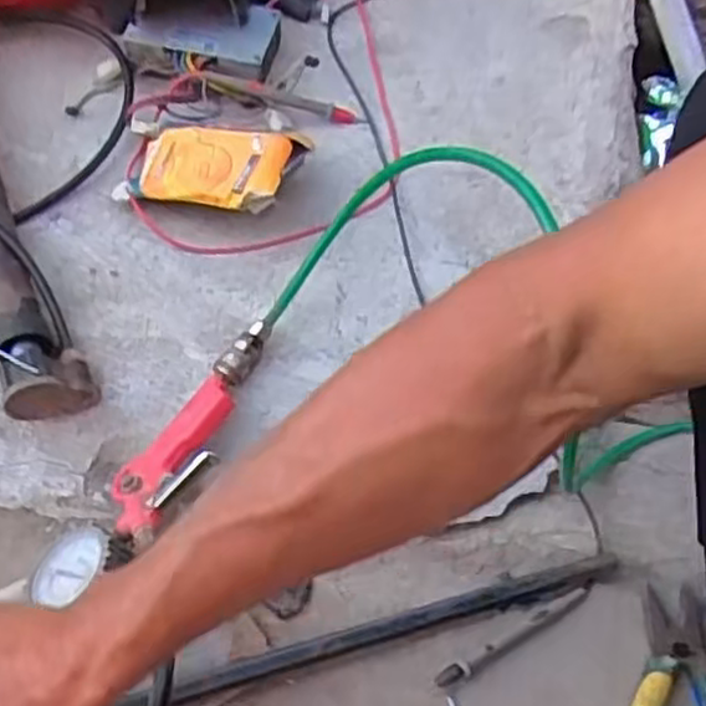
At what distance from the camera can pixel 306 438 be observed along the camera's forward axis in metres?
0.37

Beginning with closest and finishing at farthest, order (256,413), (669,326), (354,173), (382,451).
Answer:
(669,326)
(382,451)
(256,413)
(354,173)

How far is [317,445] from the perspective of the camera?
36.5cm

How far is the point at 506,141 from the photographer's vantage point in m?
0.79

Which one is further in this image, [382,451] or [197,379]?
[197,379]

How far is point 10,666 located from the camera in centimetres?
36.1

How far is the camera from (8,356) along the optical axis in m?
0.61

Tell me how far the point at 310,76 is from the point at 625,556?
478mm

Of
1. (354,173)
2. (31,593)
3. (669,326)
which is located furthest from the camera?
(354,173)

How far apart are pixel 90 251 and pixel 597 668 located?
49.0cm

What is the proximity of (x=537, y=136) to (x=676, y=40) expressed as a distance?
327 mm

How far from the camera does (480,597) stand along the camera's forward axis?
1.947 feet

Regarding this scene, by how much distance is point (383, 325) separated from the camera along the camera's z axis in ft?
2.25

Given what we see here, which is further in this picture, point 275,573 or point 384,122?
point 384,122

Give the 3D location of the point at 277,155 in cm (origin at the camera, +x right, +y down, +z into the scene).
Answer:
(-5.7, -14.5, 68.1)

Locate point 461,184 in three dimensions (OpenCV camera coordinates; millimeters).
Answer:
(88, -135, 751)

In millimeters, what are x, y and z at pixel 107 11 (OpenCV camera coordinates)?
(-226, -309, 837)

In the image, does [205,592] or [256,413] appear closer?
[205,592]

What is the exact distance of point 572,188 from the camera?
0.75 metres

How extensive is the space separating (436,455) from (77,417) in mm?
368

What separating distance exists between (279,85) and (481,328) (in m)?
0.50

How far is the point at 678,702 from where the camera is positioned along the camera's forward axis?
1.852ft

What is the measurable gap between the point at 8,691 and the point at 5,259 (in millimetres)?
382
